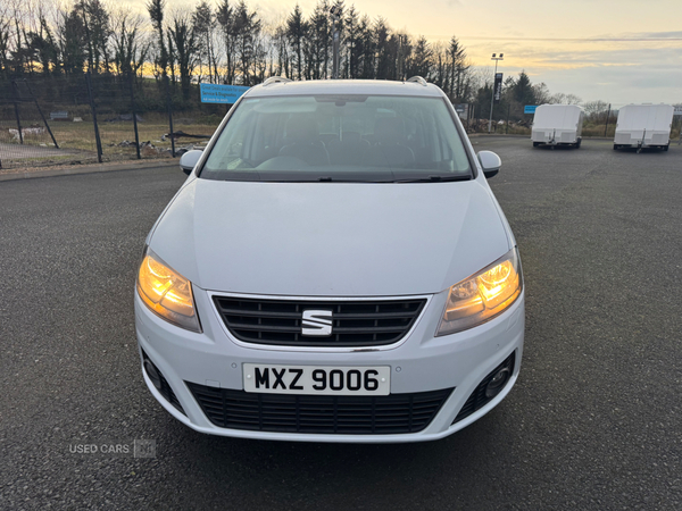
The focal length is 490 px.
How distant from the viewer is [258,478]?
2.07m

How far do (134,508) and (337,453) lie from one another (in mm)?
854

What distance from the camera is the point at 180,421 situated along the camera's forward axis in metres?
2.26

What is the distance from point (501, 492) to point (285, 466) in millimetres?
915

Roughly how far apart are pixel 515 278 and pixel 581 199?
8.57 m

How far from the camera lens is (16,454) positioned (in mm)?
2199

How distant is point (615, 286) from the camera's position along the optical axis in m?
4.57

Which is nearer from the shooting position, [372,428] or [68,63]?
[372,428]

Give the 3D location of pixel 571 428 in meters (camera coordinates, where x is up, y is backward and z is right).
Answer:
(-0.86, -2.43, 1.15)

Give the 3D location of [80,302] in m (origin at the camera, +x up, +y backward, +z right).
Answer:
(-0.38, -3.97, -2.12)

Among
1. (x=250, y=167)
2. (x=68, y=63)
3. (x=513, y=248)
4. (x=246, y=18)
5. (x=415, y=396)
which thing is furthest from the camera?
(x=246, y=18)

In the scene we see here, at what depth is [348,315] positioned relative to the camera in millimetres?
1835

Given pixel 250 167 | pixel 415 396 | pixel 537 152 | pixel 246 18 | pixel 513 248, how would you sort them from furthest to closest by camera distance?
pixel 246 18 → pixel 537 152 → pixel 250 167 → pixel 513 248 → pixel 415 396

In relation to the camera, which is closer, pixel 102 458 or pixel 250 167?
pixel 102 458

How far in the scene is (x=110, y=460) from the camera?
2.17 meters

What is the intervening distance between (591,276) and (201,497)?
4.29m

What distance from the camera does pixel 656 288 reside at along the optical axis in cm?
452

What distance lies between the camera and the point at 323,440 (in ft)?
6.22

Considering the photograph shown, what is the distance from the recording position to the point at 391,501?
1.96 metres

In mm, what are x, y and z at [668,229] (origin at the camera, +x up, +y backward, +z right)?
(366, -6996, 4690)

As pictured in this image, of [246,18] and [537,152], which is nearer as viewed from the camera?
[537,152]

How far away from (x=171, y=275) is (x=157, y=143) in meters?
18.0

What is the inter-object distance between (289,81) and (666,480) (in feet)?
12.4
